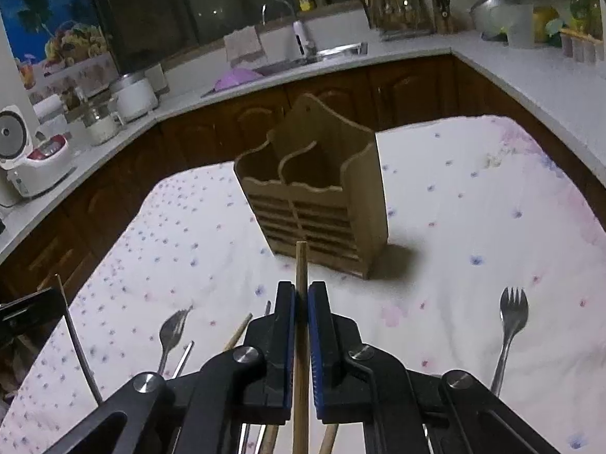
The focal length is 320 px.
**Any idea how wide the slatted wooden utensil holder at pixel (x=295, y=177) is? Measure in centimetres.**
18.1 centimetres

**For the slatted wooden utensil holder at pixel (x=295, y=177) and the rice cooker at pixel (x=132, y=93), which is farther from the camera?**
The rice cooker

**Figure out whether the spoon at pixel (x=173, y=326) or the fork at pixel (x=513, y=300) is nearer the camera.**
The fork

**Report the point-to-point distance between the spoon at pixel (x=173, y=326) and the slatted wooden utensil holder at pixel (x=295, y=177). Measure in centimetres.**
23.0 centimetres

